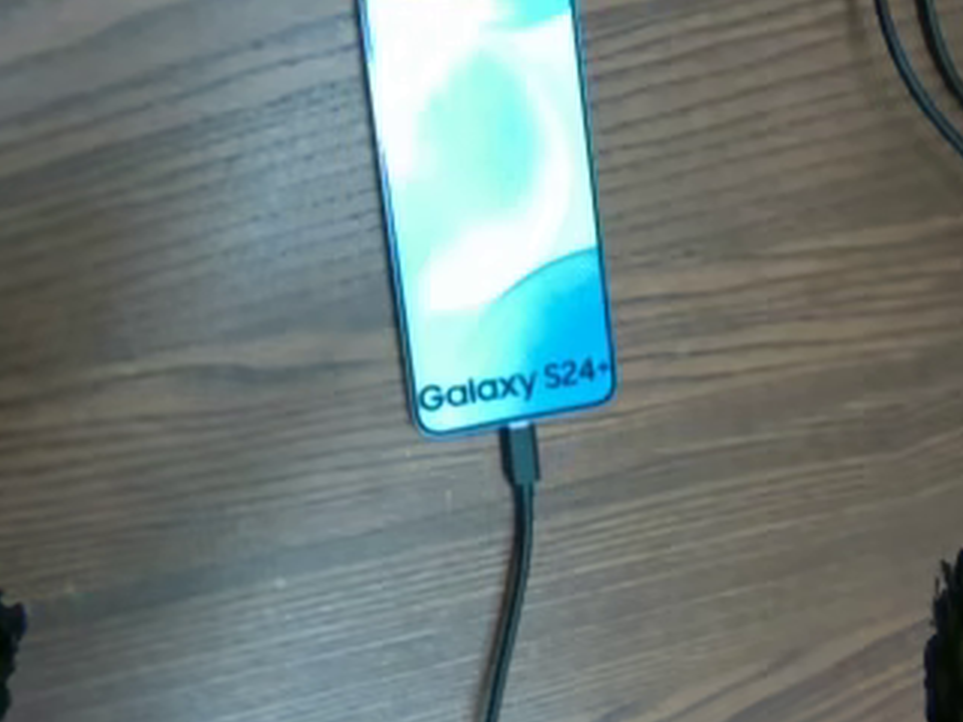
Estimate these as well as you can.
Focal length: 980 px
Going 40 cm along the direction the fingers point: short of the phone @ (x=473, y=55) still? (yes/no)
No.

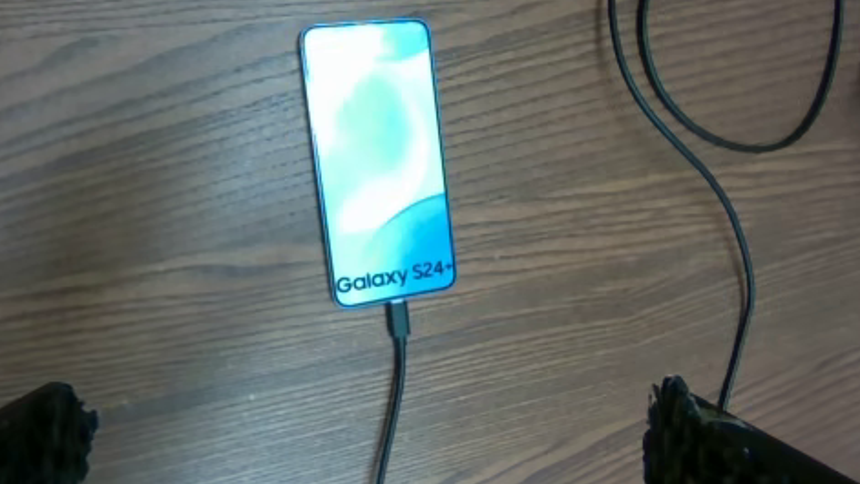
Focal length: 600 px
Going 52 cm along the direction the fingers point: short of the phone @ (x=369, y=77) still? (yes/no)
No.

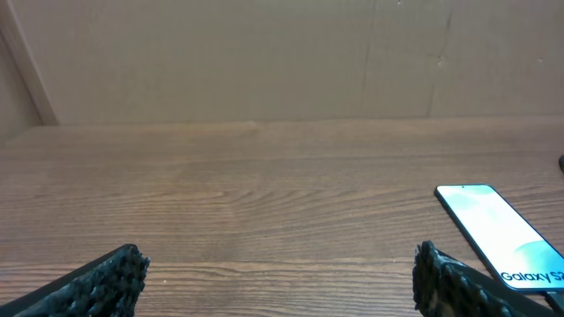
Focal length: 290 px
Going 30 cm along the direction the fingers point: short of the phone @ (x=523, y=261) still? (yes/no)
No.

